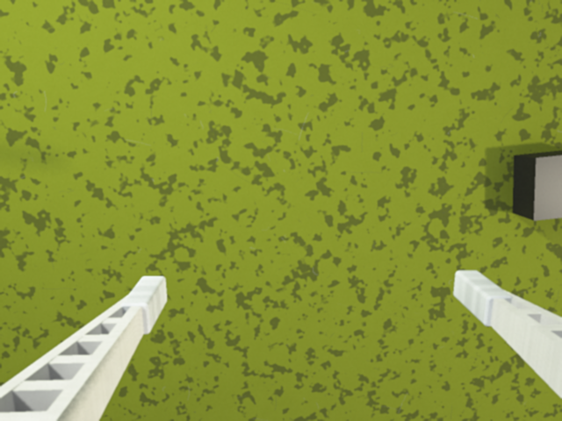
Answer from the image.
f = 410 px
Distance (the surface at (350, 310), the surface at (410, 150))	0.11 meters
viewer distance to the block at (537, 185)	0.24 meters
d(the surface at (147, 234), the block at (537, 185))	0.24 meters
